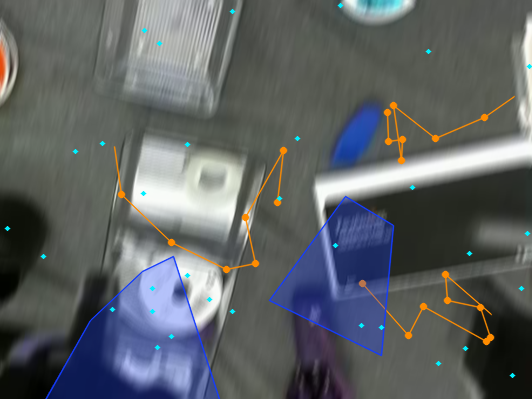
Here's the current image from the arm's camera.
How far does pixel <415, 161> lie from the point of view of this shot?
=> about 61.6 cm
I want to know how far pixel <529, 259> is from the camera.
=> about 66.0 cm
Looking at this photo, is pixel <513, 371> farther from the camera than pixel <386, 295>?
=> no
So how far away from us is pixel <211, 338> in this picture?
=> about 67.2 cm
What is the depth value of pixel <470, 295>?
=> about 16.3 cm
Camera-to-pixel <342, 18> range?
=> about 56.7 cm
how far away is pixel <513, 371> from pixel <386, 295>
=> about 54.1 cm
